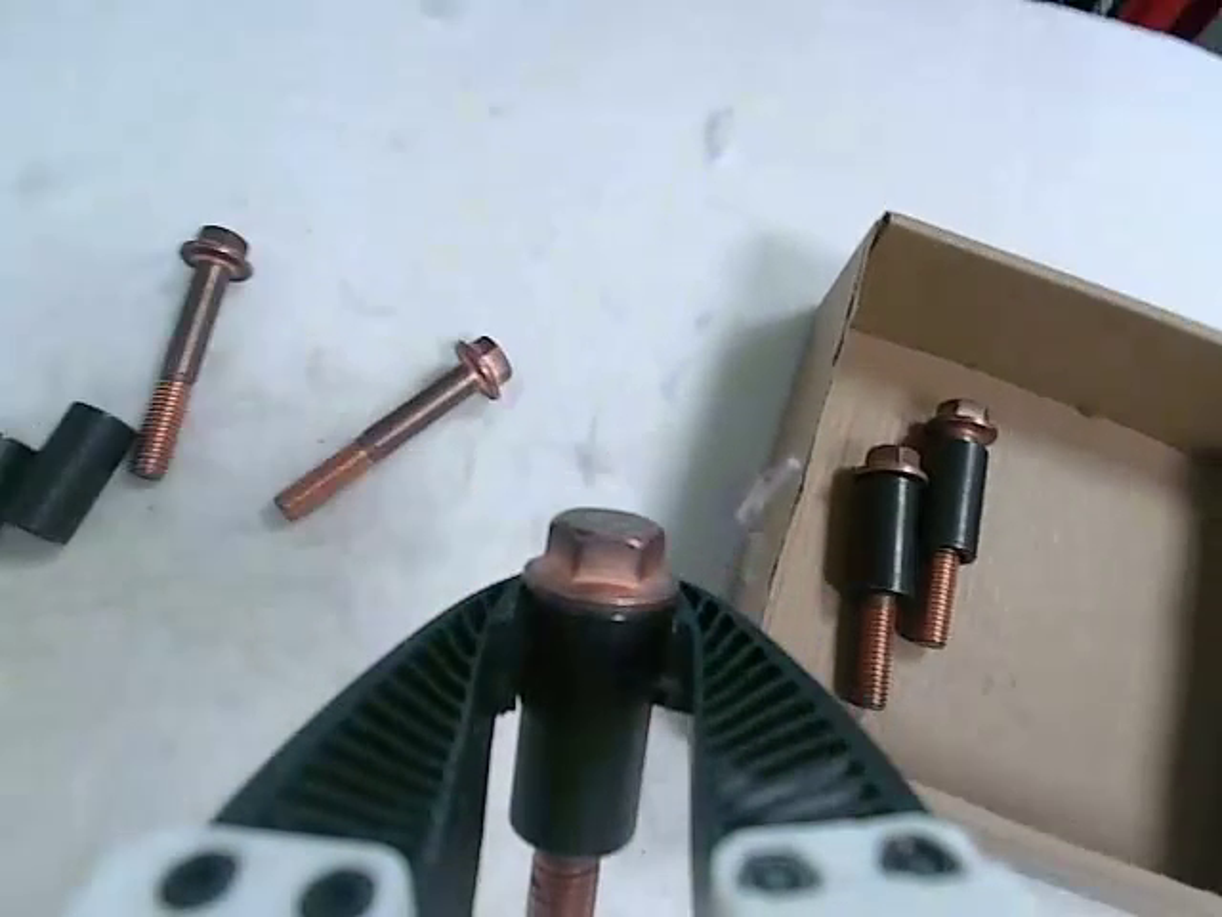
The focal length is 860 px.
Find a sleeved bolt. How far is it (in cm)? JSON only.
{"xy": [596, 698], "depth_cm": 11.9}
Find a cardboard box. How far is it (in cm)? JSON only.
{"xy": [820, 409], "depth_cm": 21.6}
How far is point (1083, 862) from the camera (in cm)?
19.1
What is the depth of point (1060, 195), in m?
0.318
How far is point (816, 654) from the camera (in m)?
0.240
